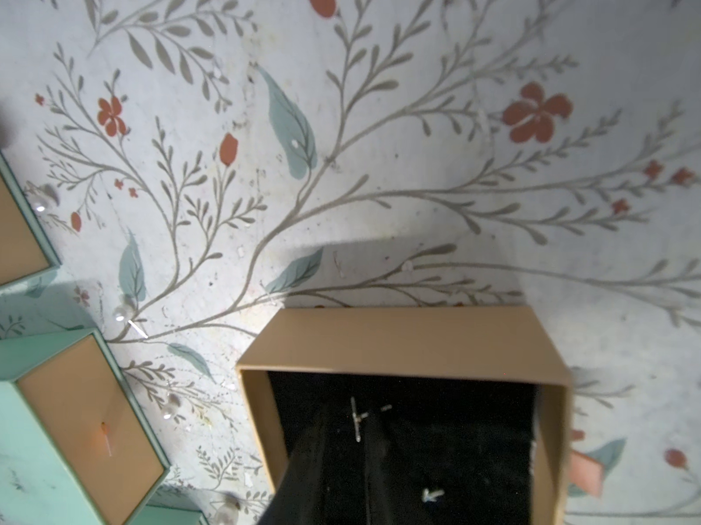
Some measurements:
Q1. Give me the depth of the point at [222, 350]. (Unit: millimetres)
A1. Roughly 132 millimetres

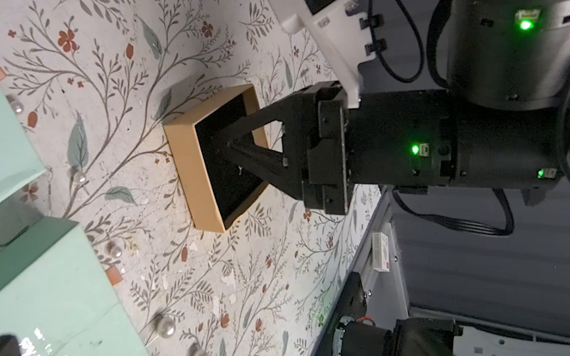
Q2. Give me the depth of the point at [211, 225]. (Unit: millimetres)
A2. Roughly 306 millimetres

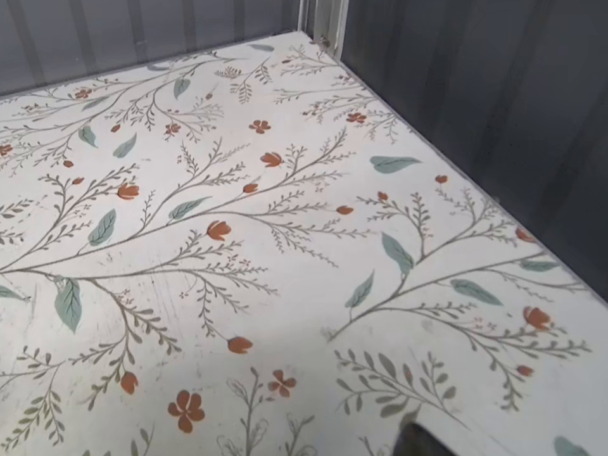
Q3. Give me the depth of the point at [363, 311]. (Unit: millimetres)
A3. Roughly 243 millimetres

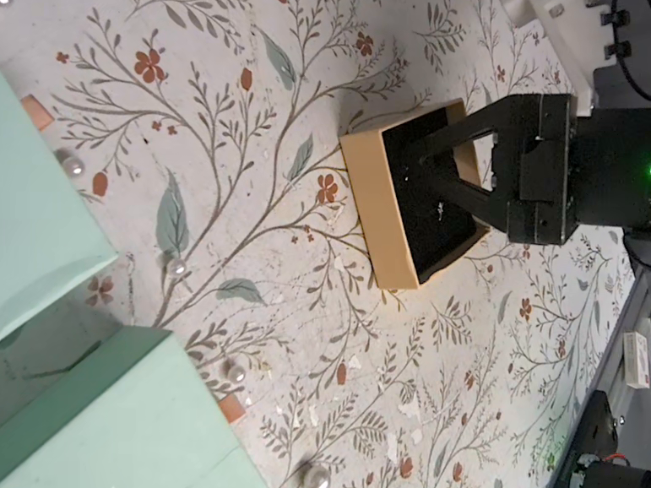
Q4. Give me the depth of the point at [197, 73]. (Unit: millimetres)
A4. Roughly 260 millimetres

